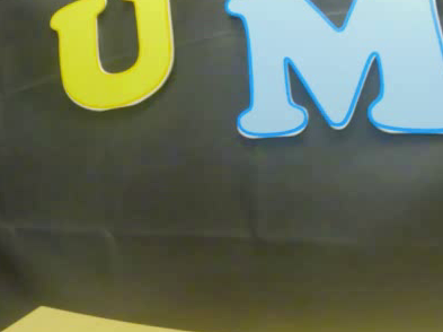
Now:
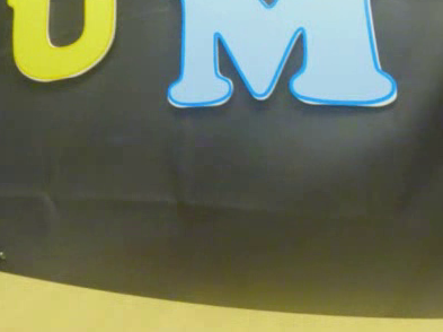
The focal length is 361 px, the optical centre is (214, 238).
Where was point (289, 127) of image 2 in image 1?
[367, 156]
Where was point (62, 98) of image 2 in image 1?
[120, 128]
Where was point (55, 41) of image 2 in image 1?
[108, 66]
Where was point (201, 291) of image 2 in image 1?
[278, 326]
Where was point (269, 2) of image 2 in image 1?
[339, 25]
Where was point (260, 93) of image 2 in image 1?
[338, 122]
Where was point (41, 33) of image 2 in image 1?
[91, 58]
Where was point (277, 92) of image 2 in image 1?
[355, 120]
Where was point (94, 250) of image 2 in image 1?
[161, 286]
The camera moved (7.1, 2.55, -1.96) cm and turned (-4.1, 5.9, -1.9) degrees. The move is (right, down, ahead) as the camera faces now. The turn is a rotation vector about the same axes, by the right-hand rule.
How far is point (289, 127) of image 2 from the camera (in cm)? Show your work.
Match in image 1: (367, 156)
Lens distortion: too large to triangulate
Estimated depth ≈ 52.3 cm
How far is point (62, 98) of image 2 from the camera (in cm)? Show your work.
Match in image 1: (120, 128)
Lens distortion: too large to triangulate
Estimated depth ≈ 66.0 cm
